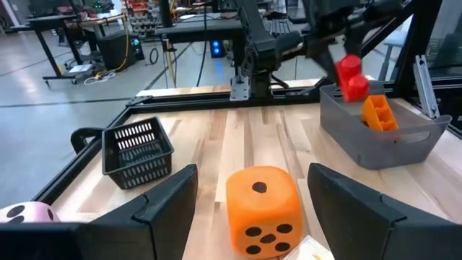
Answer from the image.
Suppose each object is pasted where the other one was. Is the small red plastic two-stud brick at 354,80 now to the right or left of the orange dotted die at 265,221?
(1) left
(2) right
1
Looking through the back of a transparency of this image, is the orange dotted die at 265,221 on the right or left of the small red plastic two-stud brick at 354,80?
(1) left
(2) right
2
